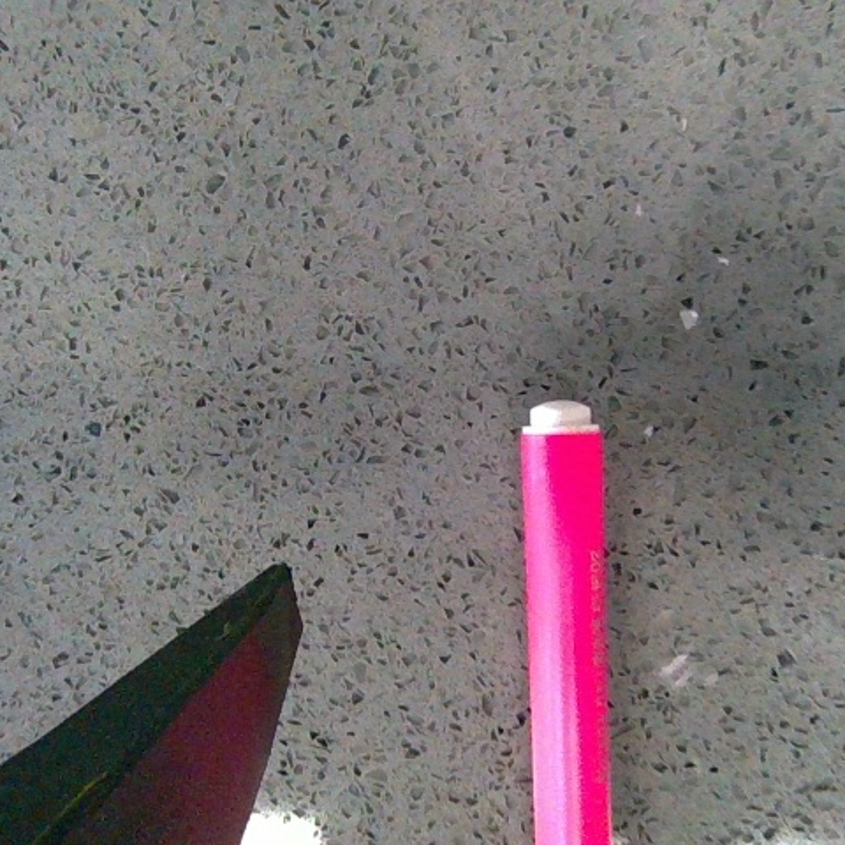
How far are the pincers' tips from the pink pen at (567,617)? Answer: Around 36 mm to the pink pen at (567,617).
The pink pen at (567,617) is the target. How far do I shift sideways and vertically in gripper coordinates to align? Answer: Move 2 mm right and 28 mm down.
